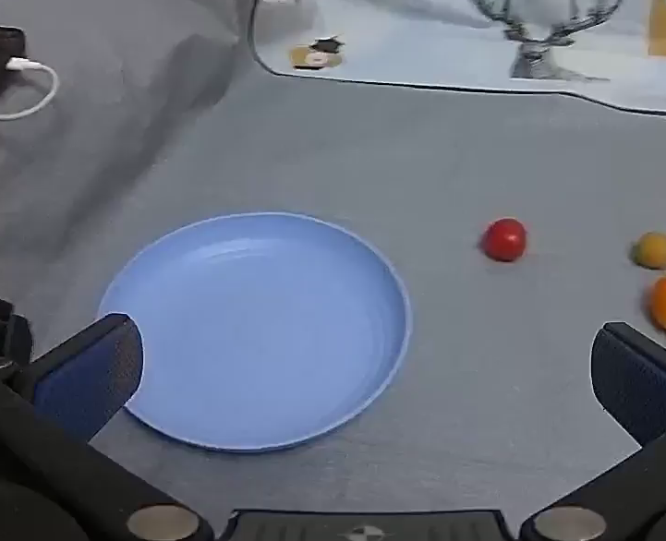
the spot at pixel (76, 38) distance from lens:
47 cm
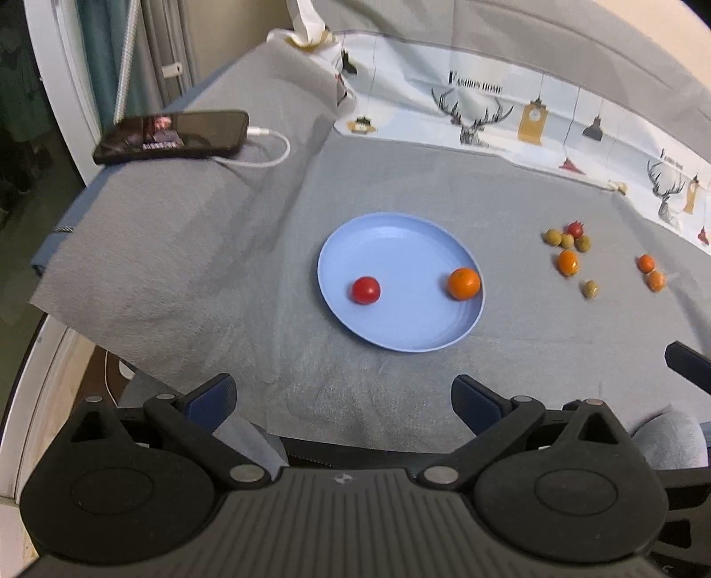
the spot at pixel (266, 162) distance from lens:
30 cm
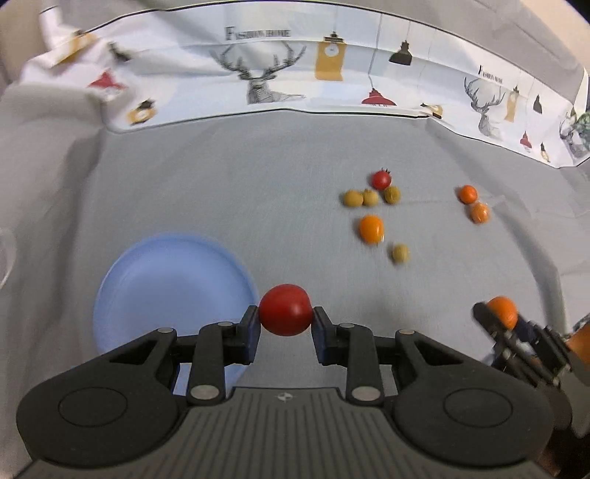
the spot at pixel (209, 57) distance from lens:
42 cm
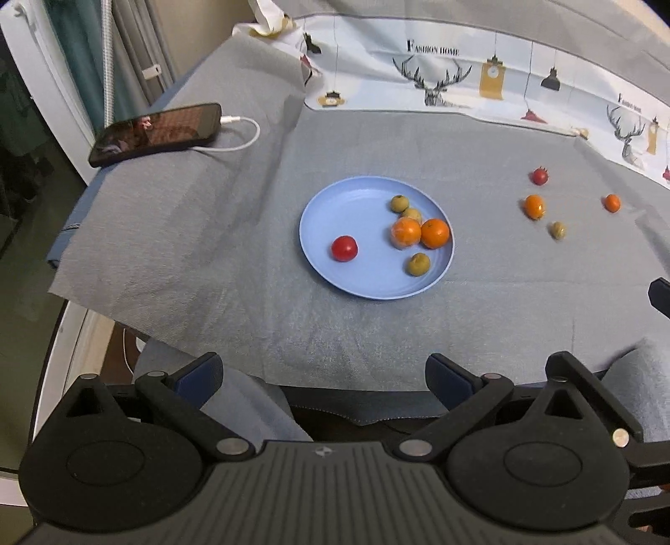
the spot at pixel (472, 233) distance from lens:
40 cm
